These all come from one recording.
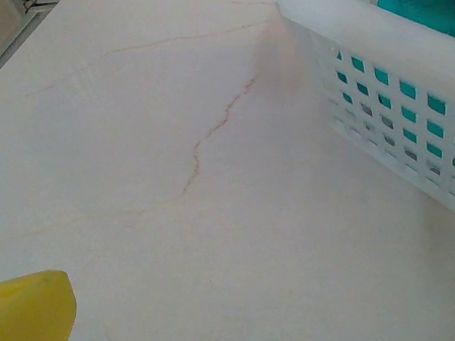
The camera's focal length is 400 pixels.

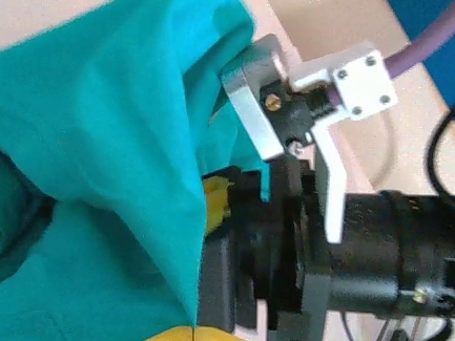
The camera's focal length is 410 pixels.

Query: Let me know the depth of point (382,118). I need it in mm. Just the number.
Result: 664
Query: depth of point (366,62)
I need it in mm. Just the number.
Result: 142
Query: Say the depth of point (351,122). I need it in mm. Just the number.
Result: 688
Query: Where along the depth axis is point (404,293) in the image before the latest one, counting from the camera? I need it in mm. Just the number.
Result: 154
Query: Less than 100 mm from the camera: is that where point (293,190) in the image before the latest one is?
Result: Nope.
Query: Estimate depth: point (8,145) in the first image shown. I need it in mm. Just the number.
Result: 252
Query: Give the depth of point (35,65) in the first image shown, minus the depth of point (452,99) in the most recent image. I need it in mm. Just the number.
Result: -296
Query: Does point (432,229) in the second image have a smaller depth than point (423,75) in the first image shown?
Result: Nope.
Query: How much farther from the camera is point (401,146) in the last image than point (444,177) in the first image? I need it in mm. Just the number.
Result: 505
